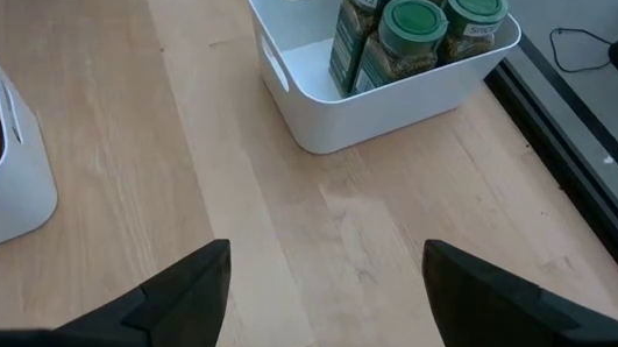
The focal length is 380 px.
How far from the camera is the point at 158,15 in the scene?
398 millimetres

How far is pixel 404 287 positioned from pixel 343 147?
0.421ft

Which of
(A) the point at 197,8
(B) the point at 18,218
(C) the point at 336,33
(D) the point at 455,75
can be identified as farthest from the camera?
(A) the point at 197,8

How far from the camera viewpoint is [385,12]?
0.866 feet

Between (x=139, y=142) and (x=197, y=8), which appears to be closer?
(x=139, y=142)

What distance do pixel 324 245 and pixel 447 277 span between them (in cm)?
20.7

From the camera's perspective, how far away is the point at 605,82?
1.65 meters

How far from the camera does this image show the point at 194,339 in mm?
75

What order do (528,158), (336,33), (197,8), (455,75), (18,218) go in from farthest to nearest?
(197,8) → (528,158) → (336,33) → (455,75) → (18,218)

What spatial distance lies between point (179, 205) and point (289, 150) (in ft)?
0.34

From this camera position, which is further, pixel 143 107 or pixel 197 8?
pixel 197 8

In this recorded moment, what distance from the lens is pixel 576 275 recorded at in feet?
0.99

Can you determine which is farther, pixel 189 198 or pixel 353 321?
pixel 189 198

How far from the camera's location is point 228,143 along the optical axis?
1.085 feet

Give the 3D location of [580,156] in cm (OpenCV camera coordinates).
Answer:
(23.9, -1.5, 34.1)

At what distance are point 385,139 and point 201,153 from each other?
16.5cm

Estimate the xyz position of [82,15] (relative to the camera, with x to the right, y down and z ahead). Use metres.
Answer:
(-0.239, -0.166, 0.389)

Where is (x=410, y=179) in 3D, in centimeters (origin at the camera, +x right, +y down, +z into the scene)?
(8.7, 0.6, 33.1)

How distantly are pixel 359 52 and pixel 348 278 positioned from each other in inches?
7.03

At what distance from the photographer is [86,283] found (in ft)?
0.86

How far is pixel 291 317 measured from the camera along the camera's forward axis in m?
0.27

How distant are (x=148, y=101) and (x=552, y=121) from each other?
0.37 meters

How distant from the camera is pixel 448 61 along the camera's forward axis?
0.30 m
